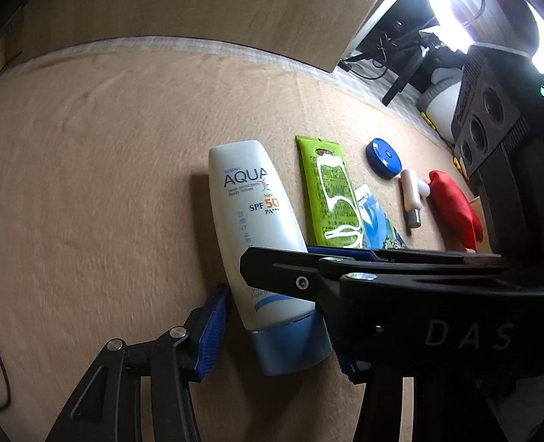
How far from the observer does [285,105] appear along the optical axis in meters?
0.213

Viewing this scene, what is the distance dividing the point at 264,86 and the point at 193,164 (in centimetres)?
13.2

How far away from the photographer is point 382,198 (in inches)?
8.43

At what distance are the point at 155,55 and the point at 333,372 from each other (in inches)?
13.88

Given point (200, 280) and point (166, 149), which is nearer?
point (200, 280)

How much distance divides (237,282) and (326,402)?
11.1 cm

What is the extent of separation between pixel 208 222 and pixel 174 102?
11.8 centimetres

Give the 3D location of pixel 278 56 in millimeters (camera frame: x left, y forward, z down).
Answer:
(-8, 264, -238)

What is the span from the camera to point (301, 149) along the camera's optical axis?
0.189 meters

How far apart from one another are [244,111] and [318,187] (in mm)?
98

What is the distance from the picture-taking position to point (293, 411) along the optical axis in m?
0.109

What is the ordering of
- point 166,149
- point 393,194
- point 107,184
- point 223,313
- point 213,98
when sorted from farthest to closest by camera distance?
point 393,194, point 213,98, point 166,149, point 107,184, point 223,313

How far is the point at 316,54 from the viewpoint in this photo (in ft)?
0.882

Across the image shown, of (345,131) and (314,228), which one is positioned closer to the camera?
(314,228)

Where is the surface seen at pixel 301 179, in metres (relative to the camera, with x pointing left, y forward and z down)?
(-0.024, 0.181, -0.034)

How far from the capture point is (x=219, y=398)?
100 mm

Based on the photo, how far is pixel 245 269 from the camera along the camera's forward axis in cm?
10.0

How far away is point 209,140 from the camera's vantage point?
16.3 centimetres

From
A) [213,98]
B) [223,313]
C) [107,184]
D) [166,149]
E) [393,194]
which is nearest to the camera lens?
[223,313]

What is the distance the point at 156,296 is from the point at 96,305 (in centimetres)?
4.0

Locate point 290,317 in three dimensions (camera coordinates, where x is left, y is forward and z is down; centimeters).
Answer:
(-0.9, 10.4, 4.7)

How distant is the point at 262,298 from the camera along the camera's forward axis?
0.106 meters
